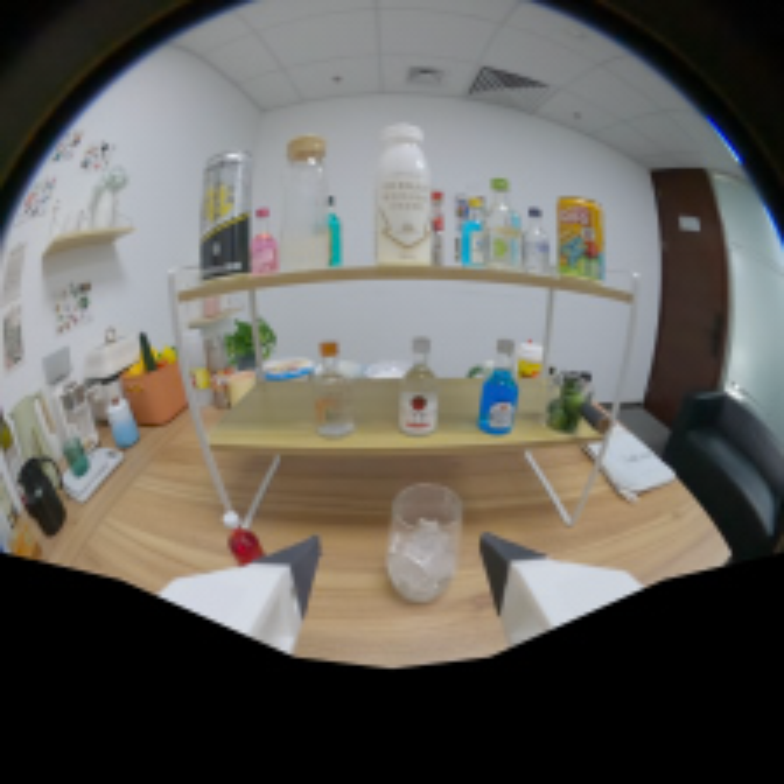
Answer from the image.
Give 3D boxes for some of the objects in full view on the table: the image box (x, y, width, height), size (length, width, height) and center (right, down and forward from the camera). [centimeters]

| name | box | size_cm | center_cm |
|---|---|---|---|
| clear glass with ice | [388, 483, 74, 119] | [6.8, 6.4, 13.4] | [3.2, 16.4, 27.5] |

